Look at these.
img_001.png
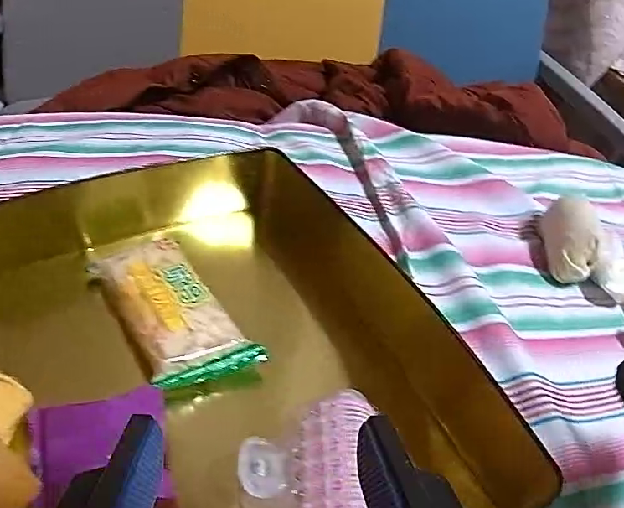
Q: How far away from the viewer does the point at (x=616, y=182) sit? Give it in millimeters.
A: 538 millimetres
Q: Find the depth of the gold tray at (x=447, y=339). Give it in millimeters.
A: 238 millimetres
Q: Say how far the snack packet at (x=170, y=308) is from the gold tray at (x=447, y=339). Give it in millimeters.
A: 143 millimetres
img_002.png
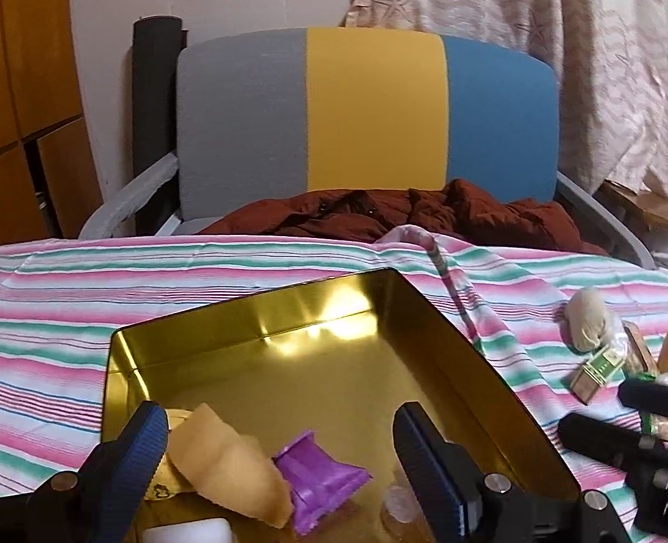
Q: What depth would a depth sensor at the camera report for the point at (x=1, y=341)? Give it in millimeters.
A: 325 millimetres
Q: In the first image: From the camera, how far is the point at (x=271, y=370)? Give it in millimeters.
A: 270 millimetres
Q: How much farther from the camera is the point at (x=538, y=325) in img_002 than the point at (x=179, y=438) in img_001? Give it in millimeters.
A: 162 millimetres
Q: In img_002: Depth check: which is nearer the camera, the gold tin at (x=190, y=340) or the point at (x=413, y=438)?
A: the point at (x=413, y=438)
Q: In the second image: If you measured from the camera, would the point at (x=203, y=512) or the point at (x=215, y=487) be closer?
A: the point at (x=215, y=487)
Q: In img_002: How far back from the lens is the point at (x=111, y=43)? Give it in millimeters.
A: 1015 millimetres
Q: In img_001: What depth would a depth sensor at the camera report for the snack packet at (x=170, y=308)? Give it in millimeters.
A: 265 millimetres
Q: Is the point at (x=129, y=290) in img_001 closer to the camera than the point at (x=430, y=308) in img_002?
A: yes
